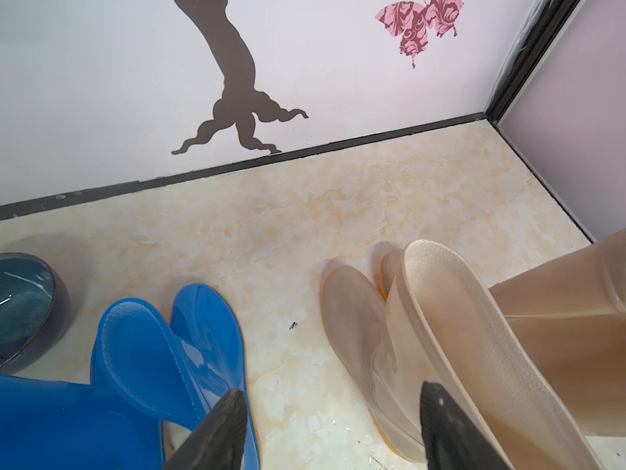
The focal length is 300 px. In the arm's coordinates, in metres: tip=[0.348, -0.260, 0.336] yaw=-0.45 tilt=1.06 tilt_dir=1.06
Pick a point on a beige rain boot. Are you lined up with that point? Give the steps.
Beige rain boot: at (481, 356)
Spot straight below the gripper: (300, 437)
Error right in the image ≈ 0.109 m
Error up in the image ≈ 0.036 m
Image right, in the arm's axes = (cos(yaw), sin(yaw)) = (cos(-0.45), sin(-0.45)) = (0.900, -0.435)
Image up, in the arm's axes = (-sin(yaw), cos(yaw)) = (0.435, 0.900)
Move = error right × image right + error up × image up = 0.109 × (0.900, -0.435) + 0.036 × (0.435, 0.900) = (0.114, -0.015) m
Target = tip + move = (0.348, -0.260) + (0.114, -0.015) = (0.462, -0.275) m
Distance to move = √(0.114² + (-0.015)²) = 0.115 m
Lined up (within 0.02 m)? 0.115 ≥ 0.02, so no
